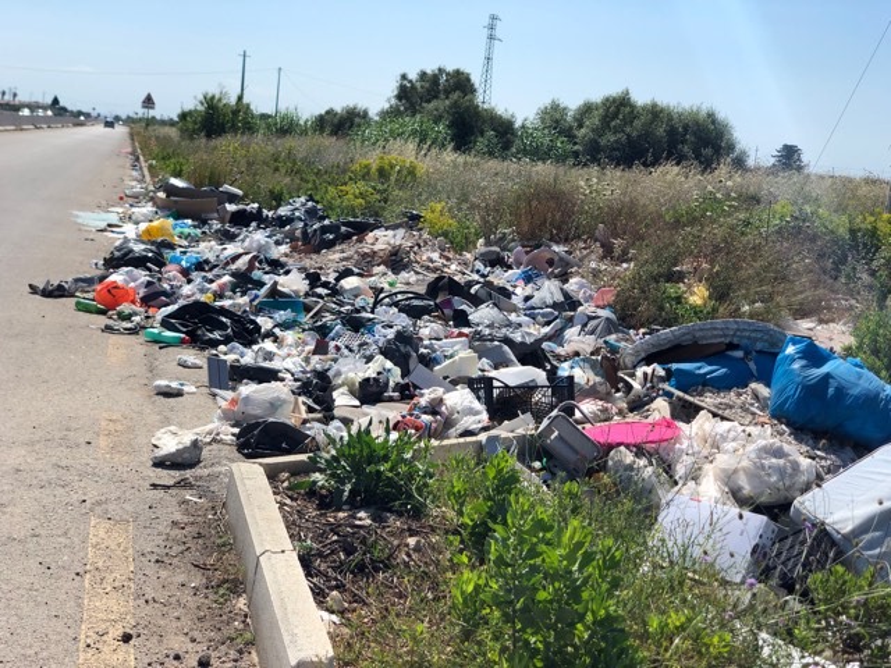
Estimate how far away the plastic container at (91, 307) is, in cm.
961.7
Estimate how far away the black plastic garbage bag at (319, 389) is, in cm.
707.4
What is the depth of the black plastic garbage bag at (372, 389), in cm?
706.2
